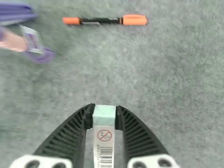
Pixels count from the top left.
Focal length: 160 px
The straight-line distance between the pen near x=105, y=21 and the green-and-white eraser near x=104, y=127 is 0.203 meters.
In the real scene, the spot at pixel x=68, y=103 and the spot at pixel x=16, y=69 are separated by 0.101 meters, point to point.
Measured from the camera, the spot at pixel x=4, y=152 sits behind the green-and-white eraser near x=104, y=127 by 0.141 meters.
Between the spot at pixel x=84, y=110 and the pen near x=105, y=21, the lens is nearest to the spot at pixel x=84, y=110.
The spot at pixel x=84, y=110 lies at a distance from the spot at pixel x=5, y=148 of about 0.232 meters.
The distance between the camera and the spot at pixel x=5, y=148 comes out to 0.264 meters.
